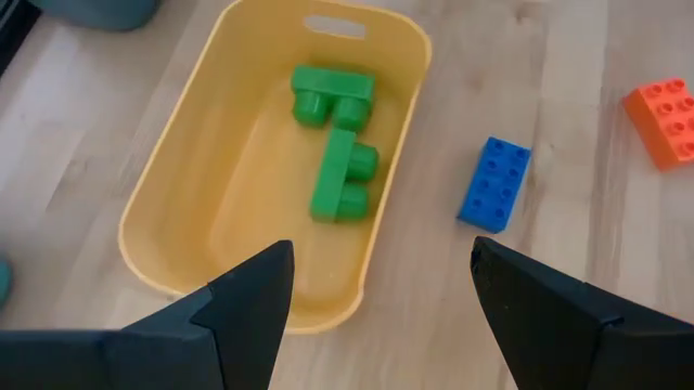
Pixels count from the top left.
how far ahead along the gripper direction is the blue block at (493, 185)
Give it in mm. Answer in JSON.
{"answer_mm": 147}
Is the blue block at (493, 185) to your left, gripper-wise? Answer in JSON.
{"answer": false}
